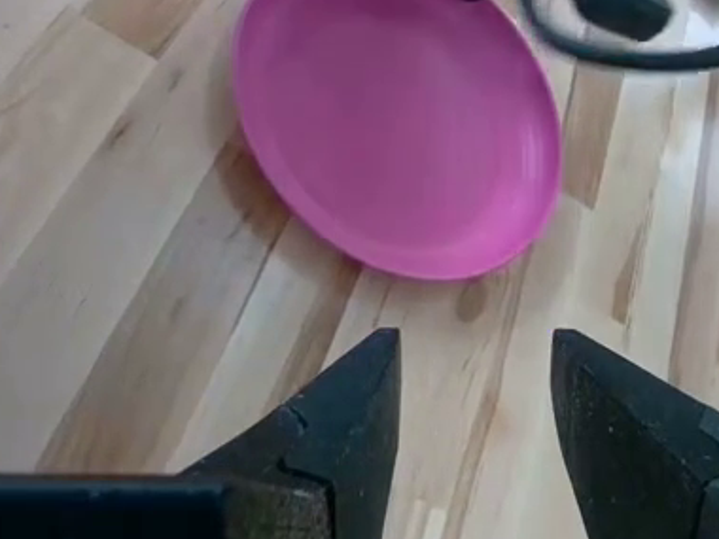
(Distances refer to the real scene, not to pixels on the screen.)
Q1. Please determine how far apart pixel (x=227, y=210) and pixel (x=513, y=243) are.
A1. Roughly 156 mm.

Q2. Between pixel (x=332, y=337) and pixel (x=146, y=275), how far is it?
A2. Roughly 88 mm.

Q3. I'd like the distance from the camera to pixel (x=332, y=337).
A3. Roughly 301 mm.

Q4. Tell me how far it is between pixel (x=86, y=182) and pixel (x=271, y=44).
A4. Roughly 115 mm.

